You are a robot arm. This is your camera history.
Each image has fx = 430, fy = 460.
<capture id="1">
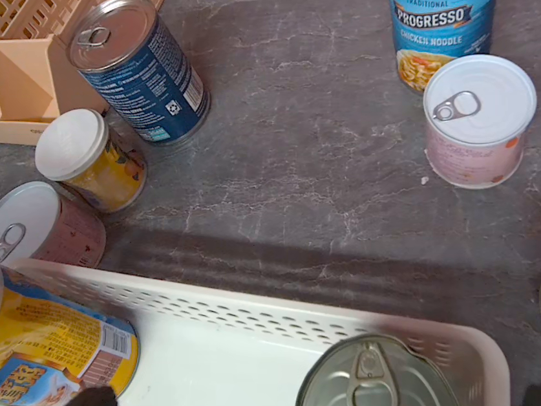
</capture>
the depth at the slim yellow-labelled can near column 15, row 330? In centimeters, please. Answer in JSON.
{"answer_cm": 26.1}
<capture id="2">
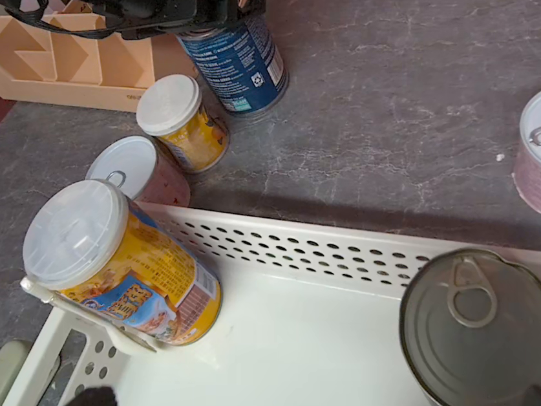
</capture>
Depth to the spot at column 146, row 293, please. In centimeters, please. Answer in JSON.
{"answer_cm": 31.5}
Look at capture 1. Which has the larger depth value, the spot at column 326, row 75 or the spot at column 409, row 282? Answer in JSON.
{"answer": "spot at column 326, row 75"}
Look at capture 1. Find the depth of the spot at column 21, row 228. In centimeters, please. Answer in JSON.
{"answer_cm": 38.6}
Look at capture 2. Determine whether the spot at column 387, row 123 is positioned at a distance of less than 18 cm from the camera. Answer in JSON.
{"answer": false}
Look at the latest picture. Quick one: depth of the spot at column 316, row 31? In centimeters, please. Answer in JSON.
{"answer_cm": 50.8}
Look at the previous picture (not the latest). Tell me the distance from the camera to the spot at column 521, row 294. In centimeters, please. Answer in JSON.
{"answer_cm": 28.8}
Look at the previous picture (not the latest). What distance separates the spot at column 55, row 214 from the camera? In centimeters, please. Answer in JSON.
{"answer_cm": 37.9}
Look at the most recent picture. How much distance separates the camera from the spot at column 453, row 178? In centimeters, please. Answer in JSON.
{"answer_cm": 35.7}
